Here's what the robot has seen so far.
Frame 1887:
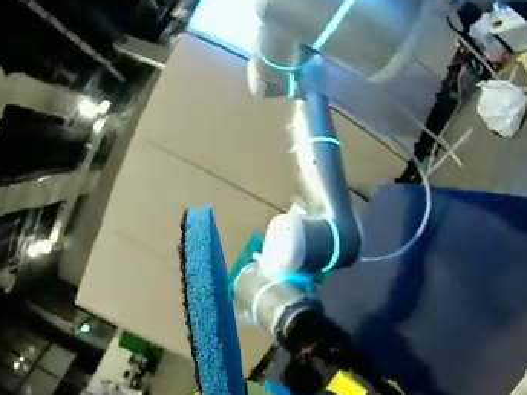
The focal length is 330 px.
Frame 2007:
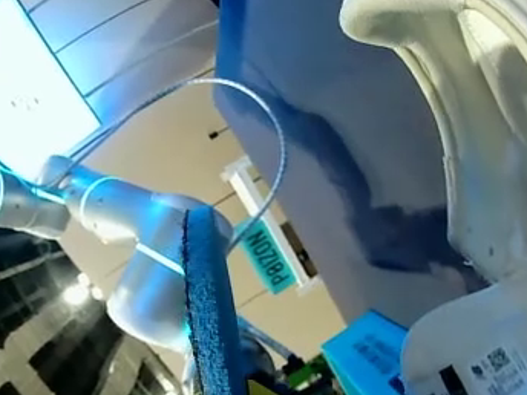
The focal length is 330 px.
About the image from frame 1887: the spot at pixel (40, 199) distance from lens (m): 5.30
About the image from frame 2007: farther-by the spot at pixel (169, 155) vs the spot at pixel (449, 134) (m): 1.87
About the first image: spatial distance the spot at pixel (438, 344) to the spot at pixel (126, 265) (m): 2.38
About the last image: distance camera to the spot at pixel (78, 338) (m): 4.84
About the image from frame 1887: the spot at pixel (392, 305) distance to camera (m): 0.68
